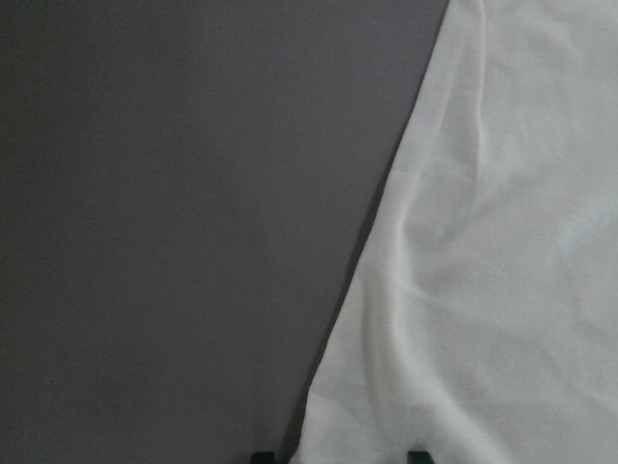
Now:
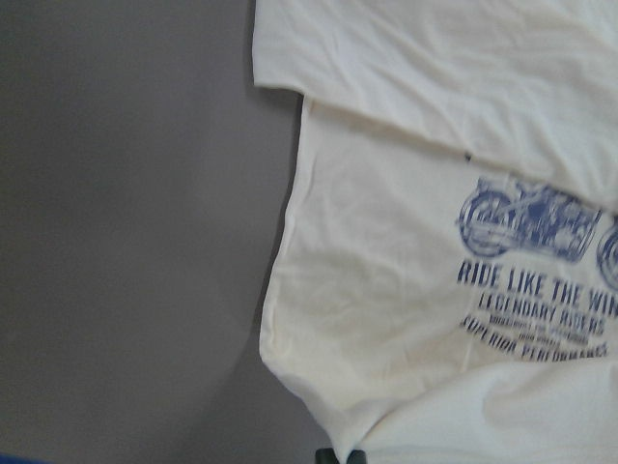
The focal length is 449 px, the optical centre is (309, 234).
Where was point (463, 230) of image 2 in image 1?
out of view
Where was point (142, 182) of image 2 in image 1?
out of view
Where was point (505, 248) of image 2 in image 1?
out of view
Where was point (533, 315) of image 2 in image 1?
out of view
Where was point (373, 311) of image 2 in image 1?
out of view
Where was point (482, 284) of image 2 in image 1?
out of view
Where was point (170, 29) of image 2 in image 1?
out of view
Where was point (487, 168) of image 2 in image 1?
out of view
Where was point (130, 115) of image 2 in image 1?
out of view
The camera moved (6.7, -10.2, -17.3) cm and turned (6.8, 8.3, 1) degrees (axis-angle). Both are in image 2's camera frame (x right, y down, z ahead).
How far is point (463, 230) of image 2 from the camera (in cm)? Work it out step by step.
Same point in image 1: out of view, so can't triangulate
Depth by eye: about 35.9 cm
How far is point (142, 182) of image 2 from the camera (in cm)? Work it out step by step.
Same point in image 1: out of view, so can't triangulate
Depth by eye: about 31.3 cm
